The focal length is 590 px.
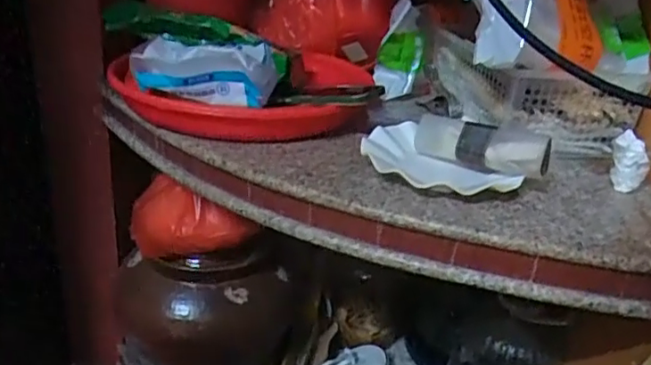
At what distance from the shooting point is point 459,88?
0.85m

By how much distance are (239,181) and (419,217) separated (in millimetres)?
203

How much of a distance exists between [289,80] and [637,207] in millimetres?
477

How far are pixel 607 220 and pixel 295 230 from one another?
32.4cm

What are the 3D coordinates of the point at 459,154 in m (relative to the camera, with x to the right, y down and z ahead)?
(0.148, -0.031, 0.649)

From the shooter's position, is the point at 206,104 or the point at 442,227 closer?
the point at 442,227

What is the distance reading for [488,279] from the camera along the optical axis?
22.51 inches

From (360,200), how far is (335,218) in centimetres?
3.5

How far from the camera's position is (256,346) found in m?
0.99

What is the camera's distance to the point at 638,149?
0.65 meters

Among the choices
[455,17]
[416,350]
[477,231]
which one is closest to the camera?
[477,231]

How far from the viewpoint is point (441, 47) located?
891mm

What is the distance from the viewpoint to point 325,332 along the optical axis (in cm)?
109.9

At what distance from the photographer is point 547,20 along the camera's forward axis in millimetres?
674

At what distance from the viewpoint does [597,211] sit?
620 mm

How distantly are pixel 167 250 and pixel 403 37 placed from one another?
477mm

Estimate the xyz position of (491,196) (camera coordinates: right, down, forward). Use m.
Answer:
(0.174, 0.014, 0.614)

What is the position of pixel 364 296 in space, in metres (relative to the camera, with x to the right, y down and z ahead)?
(0.073, 0.216, 1.110)

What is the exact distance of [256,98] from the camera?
2.239 ft

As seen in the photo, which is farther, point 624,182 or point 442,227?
point 624,182

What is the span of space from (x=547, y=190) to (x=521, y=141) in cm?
7.4

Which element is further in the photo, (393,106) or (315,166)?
(393,106)

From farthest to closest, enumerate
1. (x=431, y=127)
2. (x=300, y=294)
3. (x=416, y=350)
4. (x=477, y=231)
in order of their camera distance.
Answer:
(x=416, y=350) → (x=300, y=294) → (x=431, y=127) → (x=477, y=231)
